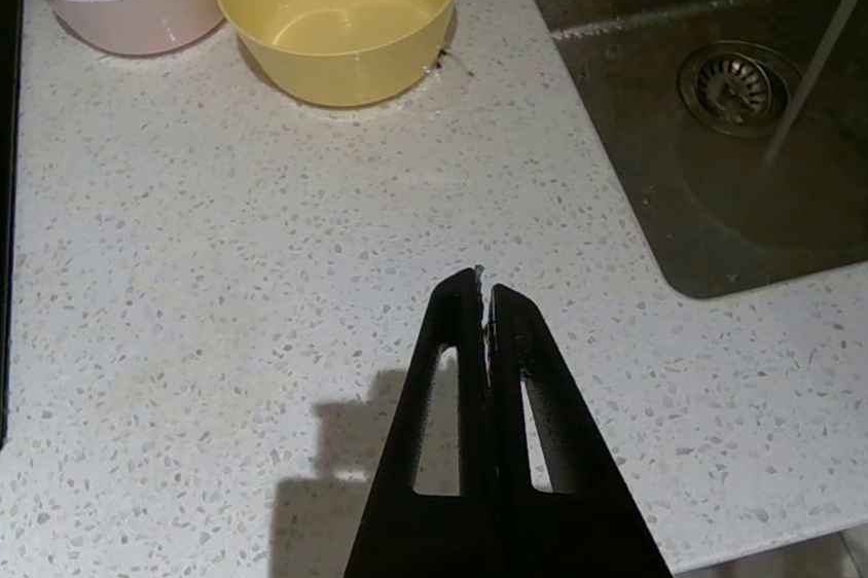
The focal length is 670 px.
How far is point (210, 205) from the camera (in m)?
0.33
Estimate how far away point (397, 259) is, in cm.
31.2
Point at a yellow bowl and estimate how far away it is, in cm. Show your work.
Pixel: (335, 8)
Edge pixels: (234, 25), (447, 25)
Apparent span = 447 - 234 = 213 px
True span ~ 10.8 cm
Distance from the camera = focal length * true span / apparent span = 670 * 10.8 / 213 = 34.0 cm
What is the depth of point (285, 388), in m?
0.29
